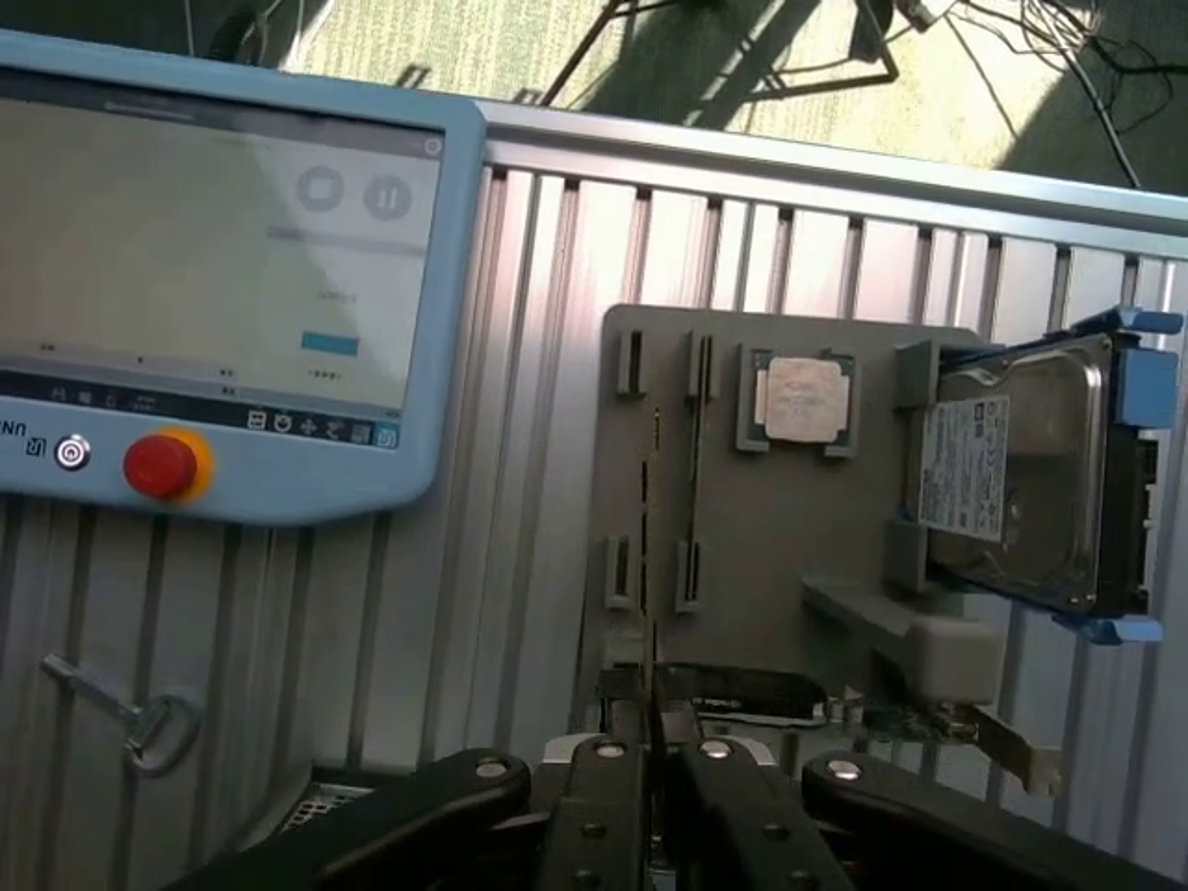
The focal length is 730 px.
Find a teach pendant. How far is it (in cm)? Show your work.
Location: (203, 279)
Edge pixels: (182, 511), (245, 68)
Apparent size = √((245 - 182)² + (511 - 68)²) = 447 px
True size ≈ 22.3 cm
Distance from the camera = focal length · true size / apparent size = 730 · 22.3 / 447 = 36.4 cm
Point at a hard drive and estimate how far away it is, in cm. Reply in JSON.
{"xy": [1023, 472], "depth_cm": 29.1}
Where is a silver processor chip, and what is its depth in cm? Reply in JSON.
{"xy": [802, 401], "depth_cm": 38.4}
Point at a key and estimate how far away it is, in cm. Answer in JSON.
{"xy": [132, 715], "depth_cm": 38.8}
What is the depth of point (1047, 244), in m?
0.408
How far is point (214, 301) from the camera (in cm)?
36.4
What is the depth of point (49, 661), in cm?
38.5
